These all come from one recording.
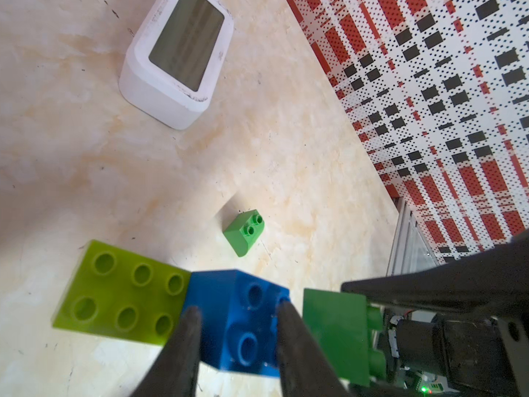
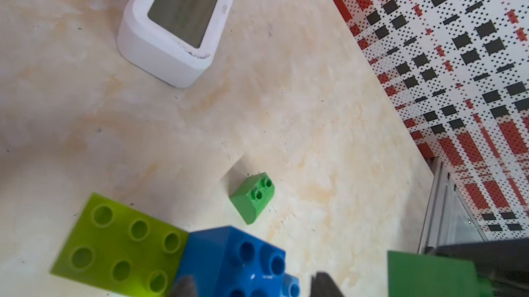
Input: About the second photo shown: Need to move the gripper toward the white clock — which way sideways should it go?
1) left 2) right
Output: 1
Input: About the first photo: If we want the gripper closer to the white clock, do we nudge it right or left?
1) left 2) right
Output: 1
